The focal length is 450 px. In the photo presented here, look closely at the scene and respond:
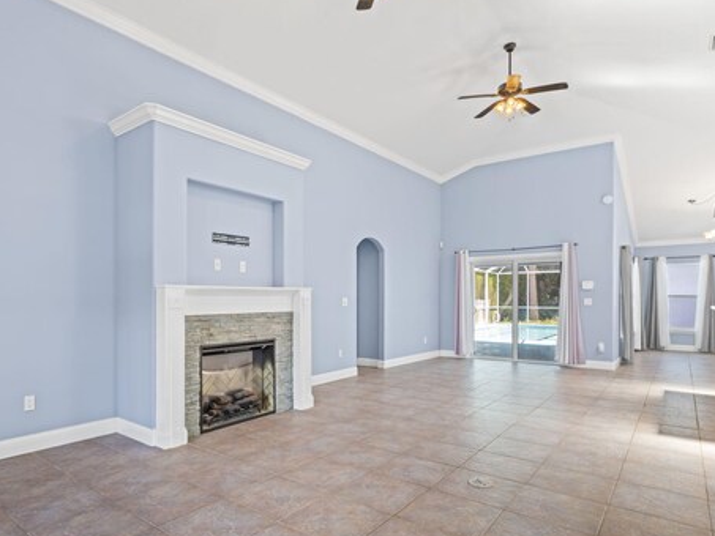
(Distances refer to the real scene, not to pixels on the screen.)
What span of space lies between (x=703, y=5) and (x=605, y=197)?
171 inches

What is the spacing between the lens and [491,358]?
896 centimetres

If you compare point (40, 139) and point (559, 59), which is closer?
point (40, 139)

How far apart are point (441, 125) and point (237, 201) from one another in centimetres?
433

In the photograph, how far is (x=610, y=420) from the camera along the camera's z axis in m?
4.68

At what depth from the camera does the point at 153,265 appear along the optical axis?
362 cm

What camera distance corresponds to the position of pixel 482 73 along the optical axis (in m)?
6.39

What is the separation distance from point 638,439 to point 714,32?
375 centimetres

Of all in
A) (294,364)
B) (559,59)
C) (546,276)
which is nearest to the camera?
(294,364)

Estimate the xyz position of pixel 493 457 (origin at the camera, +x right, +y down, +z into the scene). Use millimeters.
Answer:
(1019, 1459, 3454)

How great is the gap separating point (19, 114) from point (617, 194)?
8982 mm

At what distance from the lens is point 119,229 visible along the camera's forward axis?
3.88 metres

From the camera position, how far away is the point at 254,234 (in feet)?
15.9

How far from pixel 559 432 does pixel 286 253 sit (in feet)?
10.6

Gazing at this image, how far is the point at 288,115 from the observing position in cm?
592

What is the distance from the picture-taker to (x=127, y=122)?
148 inches

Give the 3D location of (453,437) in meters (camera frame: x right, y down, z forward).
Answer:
(0.82, 1.49, 3.92)

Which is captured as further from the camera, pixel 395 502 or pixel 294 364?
pixel 294 364

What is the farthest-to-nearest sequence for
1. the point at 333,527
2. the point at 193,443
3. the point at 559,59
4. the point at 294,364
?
1. the point at 559,59
2. the point at 294,364
3. the point at 193,443
4. the point at 333,527

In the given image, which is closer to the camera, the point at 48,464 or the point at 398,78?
the point at 48,464

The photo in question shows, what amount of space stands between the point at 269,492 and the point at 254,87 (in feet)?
14.7

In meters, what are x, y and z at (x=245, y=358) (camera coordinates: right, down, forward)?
(-1.21, 0.97, 4.62)

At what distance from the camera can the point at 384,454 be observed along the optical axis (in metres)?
3.44
